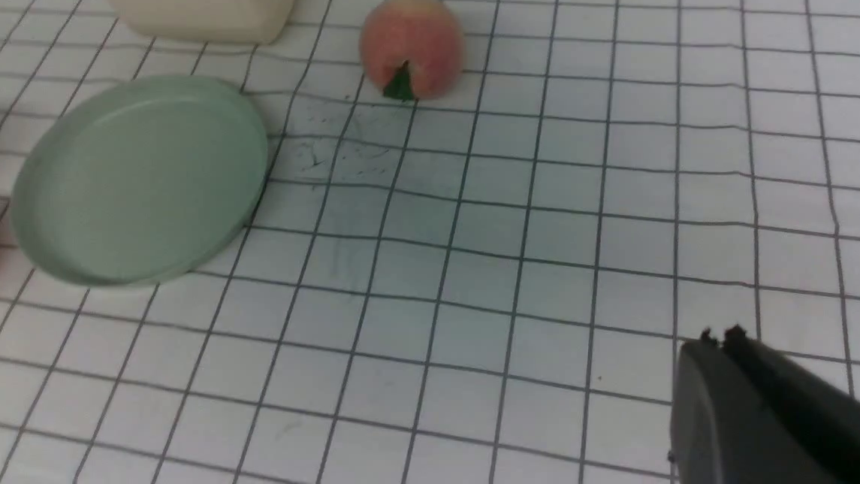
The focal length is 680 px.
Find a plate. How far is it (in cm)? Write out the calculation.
Position in the image: (139, 179)
Opposite edges: (12, 226), (269, 140)
Apparent size = sqrt((269 - 12)^2 + (226 - 140)^2) = 271 px
Actual size: about 19.0 cm
Depth = focal length * actual size / apparent size = 680 * 19.0 / 271 = 47.7 cm
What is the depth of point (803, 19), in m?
0.520
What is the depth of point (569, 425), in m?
0.387
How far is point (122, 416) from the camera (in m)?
0.421
